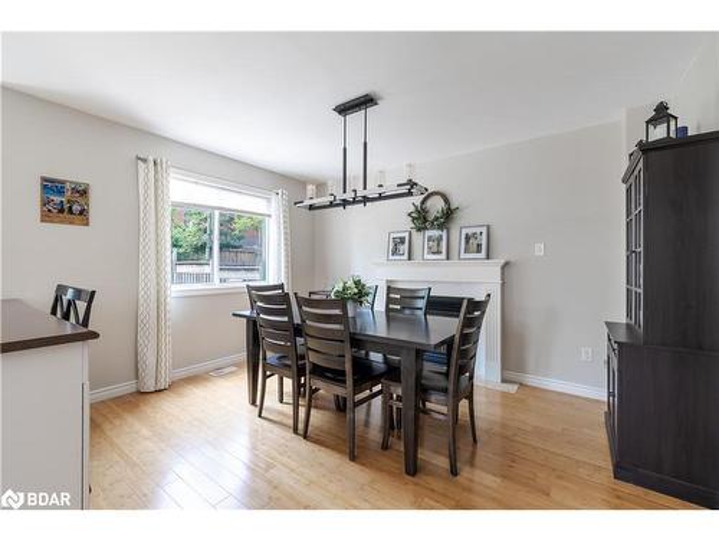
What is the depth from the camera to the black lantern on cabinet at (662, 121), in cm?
195.3
